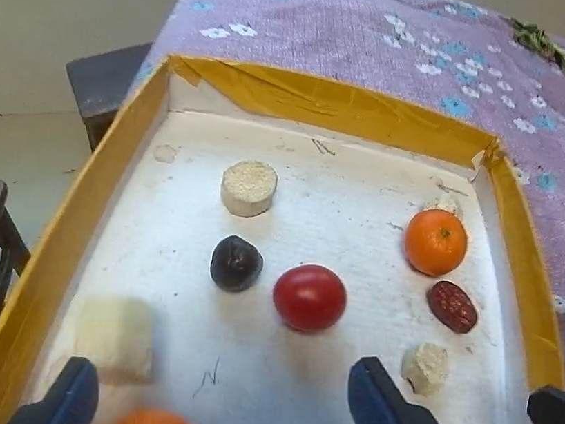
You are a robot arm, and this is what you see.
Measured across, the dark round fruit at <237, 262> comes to 2 cm.
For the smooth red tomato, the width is 3 cm.
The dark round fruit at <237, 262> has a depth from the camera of 18 cm.
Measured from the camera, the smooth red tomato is 17 cm away.
